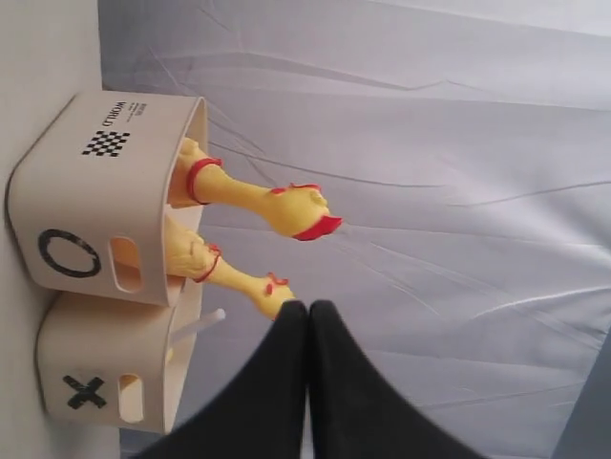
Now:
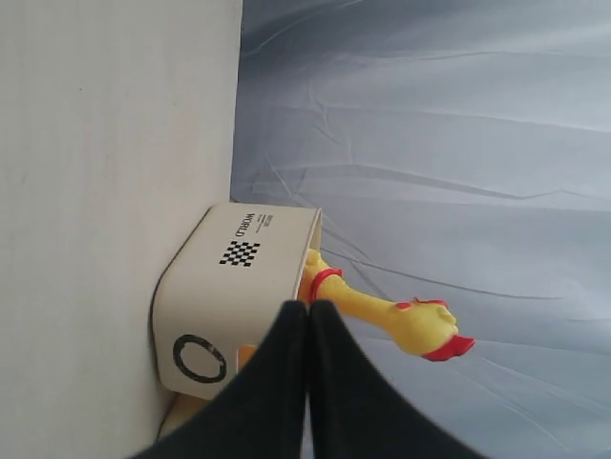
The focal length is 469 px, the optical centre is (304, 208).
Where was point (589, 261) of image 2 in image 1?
[467, 150]
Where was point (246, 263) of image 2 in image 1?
[113, 153]
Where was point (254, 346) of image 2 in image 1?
[126, 238]
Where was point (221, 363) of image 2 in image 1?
[93, 257]
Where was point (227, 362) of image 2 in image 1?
[100, 255]
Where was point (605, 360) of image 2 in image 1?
[476, 239]
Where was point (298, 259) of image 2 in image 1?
[172, 148]
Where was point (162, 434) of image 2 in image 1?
[42, 333]
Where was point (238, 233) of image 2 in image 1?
[105, 123]
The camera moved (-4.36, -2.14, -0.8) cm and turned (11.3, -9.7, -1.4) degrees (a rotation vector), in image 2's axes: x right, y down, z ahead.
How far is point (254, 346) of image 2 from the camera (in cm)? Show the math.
In image 1: (126, 238)
Lens distortion: small
With the camera's turn undone = (126, 238) rotated by (-11.3, 9.7, 1.4) degrees = (207, 326)
Disparity in x = 207 - 254 = -47 px
Pixels from centre = 207 - 304 = -97 px
Depth = (focal length * move right - pixels from centre * move ahead) / disparity = (469 * (-4.36) - (-97) * (-0.8)) / (-47) = (-2044.84 - 77.6) / (-47) = -2122.44 / (-47) = 45.2 cm
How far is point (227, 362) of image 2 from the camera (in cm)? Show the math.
In image 1: (100, 255)
Lens distortion: small
With the camera's turn undone = (100, 255) rotated by (-11.3, 9.7, 1.4) degrees = (181, 342)
Disparity in x = 181 - 227 = -46 px
Pixels from centre = 181 - 304 = -123 px
Depth = (focal length * move right - pixels from centre * move ahead) / disparity = (469 * (-4.36) - (-123) * (-0.8)) / (-46) = (-2044.84 - 98.4) / (-46) = -2143.24 / (-46) = 46.6 cm
